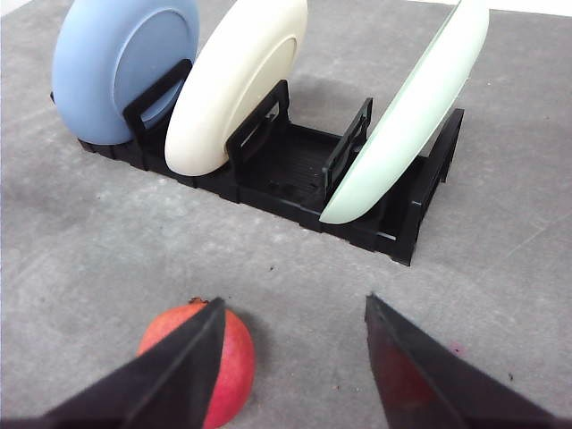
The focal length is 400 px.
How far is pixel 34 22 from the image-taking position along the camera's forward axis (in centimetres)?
74.6

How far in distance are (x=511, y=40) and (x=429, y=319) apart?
429 mm

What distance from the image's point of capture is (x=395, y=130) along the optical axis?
0.745 ft

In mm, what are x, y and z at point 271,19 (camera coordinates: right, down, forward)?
(-16, -141, 295)

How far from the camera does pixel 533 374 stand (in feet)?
0.911

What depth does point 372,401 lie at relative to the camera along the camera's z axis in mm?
278

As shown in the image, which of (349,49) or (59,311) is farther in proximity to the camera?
(349,49)

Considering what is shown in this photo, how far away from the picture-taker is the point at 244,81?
1.004ft

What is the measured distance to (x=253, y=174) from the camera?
421mm

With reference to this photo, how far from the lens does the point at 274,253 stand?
36.4 centimetres

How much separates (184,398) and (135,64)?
1.188 feet

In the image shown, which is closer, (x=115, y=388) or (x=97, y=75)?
(x=115, y=388)

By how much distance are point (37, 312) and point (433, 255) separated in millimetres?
345

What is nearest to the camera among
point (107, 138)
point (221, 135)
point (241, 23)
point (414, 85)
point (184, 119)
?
point (414, 85)

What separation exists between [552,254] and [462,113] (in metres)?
0.138

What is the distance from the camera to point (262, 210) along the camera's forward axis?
0.398m

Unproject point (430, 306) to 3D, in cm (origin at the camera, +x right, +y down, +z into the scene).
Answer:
(10.7, 7.3, 31.7)

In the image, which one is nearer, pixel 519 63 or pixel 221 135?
pixel 221 135

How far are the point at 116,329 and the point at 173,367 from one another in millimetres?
285

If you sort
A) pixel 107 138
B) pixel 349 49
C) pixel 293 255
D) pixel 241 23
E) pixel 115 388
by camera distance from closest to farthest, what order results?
pixel 115 388 < pixel 241 23 < pixel 293 255 < pixel 107 138 < pixel 349 49

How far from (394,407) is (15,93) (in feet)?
2.265

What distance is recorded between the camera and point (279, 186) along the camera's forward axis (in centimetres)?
41.0

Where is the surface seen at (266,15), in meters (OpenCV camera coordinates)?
(-0.019, -0.142, 0.291)
